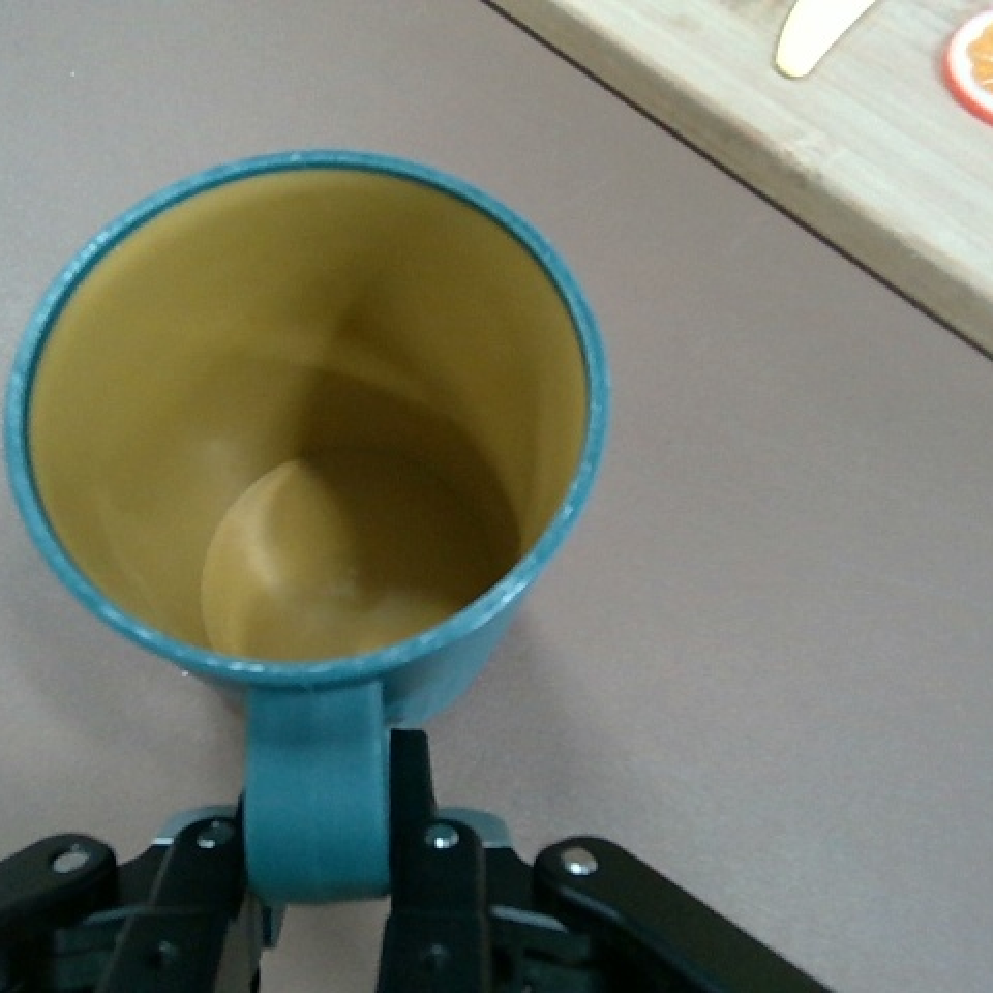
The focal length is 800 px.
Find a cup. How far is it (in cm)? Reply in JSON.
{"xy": [309, 394], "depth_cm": 17.5}
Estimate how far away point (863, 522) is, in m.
0.222
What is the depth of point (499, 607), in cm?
10.2
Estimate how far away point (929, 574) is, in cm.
21.7
